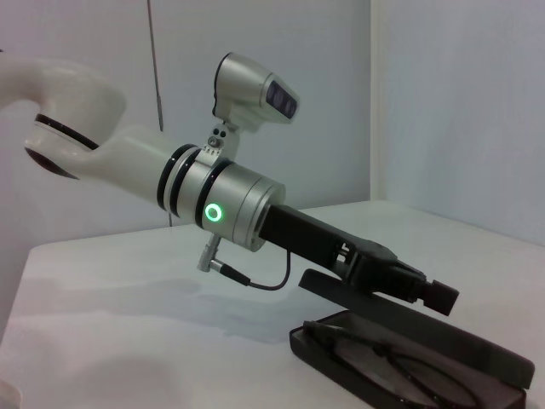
depth of the tray @ column 321, row 350
I need it in centimetres. Just the number. Answer: 40.1
Answer this for the image: the spot at pixel column 232, row 112 closer to the camera than the spot at pixel column 76, row 315? Answer: yep
What is the distance between the camera and the spot at pixel column 437, row 174, in centimetres? Just the number. Answer: 79.7
closest to cam between the spot at pixel column 499, row 260 and the spot at pixel column 129, row 361? Answer: spot at pixel column 129, row 361
Tell me the distance from the viewpoint to the spot at pixel column 77, row 218. I need it in centimetres. Just the number. Answer: 76.4
Find the depth of the spot at pixel column 93, row 44. I need it in centimetres. Just the number. Answer: 71.4
Estimate, in the real 3D scene, the distance from the spot at pixel column 129, row 361 to the tray @ column 321, row 350. I need it in centimetres. Just the number. Answer: 15.4
Judging from the image, how far is the spot at pixel column 499, row 260 from the spot at pixel column 437, row 174, in centimetres? Just the number. Answer: 22.2
